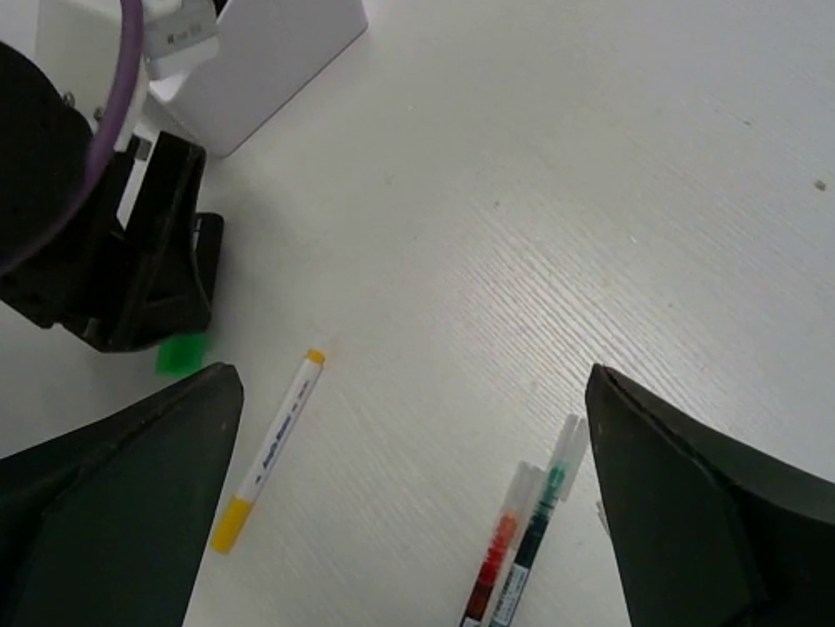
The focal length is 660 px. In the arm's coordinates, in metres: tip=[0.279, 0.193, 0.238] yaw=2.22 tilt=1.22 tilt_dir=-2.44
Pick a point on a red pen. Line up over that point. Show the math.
Red pen: pixel (524, 491)
Spot straight below the gripper: (485, 467)
Error right in the picture ≈ 0.021 m
Error up in the picture ≈ -0.012 m
Picture right, in the arm's axes = (cos(yaw), sin(yaw)) = (cos(2.22), sin(2.22)) = (-0.605, 0.797)
Picture up, in the arm's axes = (-sin(yaw), cos(yaw)) = (-0.797, -0.605)
Move = error right × picture right + error up × picture up = 0.021 × (-0.605, 0.797) + (-0.012) × (-0.797, -0.605) = (-0.003, 0.024) m
Target = tip + move = (0.279, 0.193) + (-0.003, 0.024) = (0.276, 0.217) m
Length of the move = √((-0.003)² + 0.024²) = 0.024 m
Lined up already (within 0.02 m)? 0.024 ≥ 0.02, so no
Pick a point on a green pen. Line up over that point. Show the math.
Green pen: pixel (570, 447)
Spot straight below the gripper: (485, 467)
Error right in the picture ≈ 0.046 m
Error up in the picture ≈ 0.010 m
Picture right, in the arm's axes = (cos(yaw), sin(yaw)) = (cos(2.22), sin(2.22)) = (-0.605, 0.797)
Picture up, in the arm's axes = (-sin(yaw), cos(yaw)) = (-0.797, -0.605)
Move = error right × picture right + error up × picture up = 0.046 × (-0.605, 0.797) + 0.010 × (-0.797, -0.605) = (-0.036, 0.031) m
Target = tip + move = (0.279, 0.193) + (-0.036, 0.031) = (0.243, 0.224) m
Length of the move = √((-0.036)² + 0.031²) = 0.048 m
Lined up already (within 0.02 m)? 0.048 ≥ 0.02, so no
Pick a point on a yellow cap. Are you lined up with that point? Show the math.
Yellow cap: pixel (237, 511)
Spot straight below the gripper: (485, 467)
Error right in the picture ≈ -0.139 m
Error up in the picture ≈ -0.023 m
Picture right, in the arm's axes = (cos(yaw), sin(yaw)) = (cos(2.22), sin(2.22)) = (-0.605, 0.797)
Picture up, in the arm's axes = (-sin(yaw), cos(yaw)) = (-0.797, -0.605)
Move = error right × picture right + error up × picture up = -0.139 × (-0.605, 0.797) + (-0.023) × (-0.797, -0.605) = (0.102, -0.097) m
Target = tip + move = (0.279, 0.193) + (0.102, -0.097) = (0.381, 0.096) m
Length of the move = √(0.102² + (-0.097)²) = 0.141 m
Lined up (within 0.02 m)? 0.141 ≥ 0.02, so no
